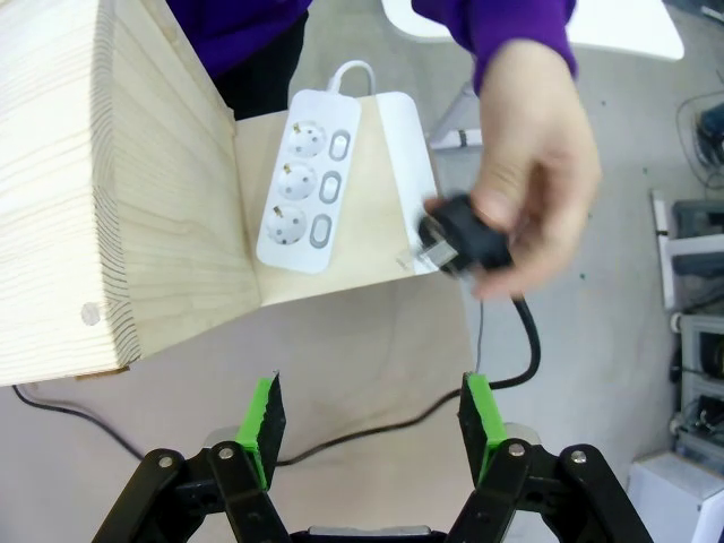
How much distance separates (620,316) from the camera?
145.0 cm

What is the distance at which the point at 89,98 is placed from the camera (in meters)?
0.115

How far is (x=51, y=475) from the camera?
43.1cm

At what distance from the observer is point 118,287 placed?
0.127m

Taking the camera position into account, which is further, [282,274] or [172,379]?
[172,379]

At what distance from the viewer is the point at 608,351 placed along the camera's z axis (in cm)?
144.4

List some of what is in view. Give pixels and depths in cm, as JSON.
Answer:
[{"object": "white power strip", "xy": [309, 181], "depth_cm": 37.1}]

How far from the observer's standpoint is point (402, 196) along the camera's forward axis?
417mm

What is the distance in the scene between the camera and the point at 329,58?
1346 mm

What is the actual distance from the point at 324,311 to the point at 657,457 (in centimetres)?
186.4

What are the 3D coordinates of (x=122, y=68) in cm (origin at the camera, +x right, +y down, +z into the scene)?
(-10.6, -9.4, 14.2)

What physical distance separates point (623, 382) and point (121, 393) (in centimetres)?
175.2

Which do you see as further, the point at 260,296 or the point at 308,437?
the point at 308,437

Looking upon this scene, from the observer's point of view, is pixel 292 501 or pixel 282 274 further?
pixel 292 501

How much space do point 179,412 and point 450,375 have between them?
33.1 cm

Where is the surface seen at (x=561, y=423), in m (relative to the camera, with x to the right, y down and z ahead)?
(0.787, 0.561, 1.426)

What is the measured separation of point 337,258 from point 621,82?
1.828 metres

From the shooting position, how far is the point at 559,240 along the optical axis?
20.8cm
